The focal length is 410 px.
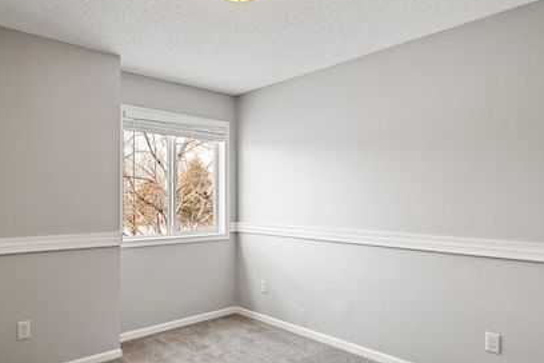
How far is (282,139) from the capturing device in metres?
4.11

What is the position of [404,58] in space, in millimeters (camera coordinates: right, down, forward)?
(968, -912, 3244)

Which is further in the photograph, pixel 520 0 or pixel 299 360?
pixel 299 360

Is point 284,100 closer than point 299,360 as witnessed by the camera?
No

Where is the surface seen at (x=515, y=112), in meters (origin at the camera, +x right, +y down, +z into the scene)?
(1.47, -0.41, 2.72)

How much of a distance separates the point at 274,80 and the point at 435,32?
1.51 meters

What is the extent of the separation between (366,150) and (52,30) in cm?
249

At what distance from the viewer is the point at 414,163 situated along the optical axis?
3.17 m

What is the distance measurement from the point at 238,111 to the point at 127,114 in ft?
4.36

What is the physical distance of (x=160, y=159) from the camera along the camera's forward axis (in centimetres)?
400

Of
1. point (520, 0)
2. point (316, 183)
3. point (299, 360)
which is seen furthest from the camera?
point (316, 183)

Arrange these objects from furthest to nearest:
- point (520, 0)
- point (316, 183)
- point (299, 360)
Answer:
point (316, 183) → point (299, 360) → point (520, 0)

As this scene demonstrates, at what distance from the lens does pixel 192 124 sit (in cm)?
417

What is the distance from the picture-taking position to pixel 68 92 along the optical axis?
2.96 metres

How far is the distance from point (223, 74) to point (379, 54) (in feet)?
4.43

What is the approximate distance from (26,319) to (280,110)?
2.84m

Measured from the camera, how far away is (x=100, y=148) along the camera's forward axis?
3134mm

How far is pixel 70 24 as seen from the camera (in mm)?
2680

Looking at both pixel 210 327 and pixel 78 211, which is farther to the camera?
pixel 210 327

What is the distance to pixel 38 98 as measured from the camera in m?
2.80

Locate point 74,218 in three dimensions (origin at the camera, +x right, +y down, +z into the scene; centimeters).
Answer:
(-149, 27, 296)

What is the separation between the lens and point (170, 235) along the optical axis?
3.96 meters

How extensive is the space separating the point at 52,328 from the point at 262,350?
1649mm
